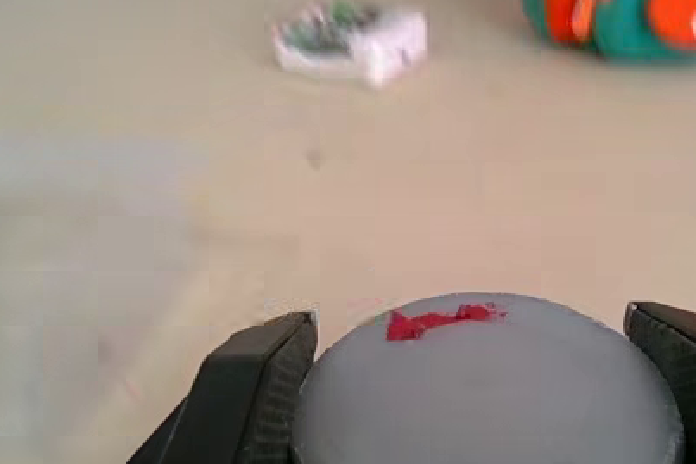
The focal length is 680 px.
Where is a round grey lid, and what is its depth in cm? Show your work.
Pixel: (487, 442)
Endpoints: (294, 450), (683, 450)
Span in the image = 683 - 294 = 389 px
Physical span ≈ 4.4 cm
Depth = focal length × physical span / span in the image = 680 × 4.4 / 389 = 7.7 cm
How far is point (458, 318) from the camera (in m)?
0.10
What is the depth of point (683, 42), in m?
0.36
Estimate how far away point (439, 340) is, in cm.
9.1
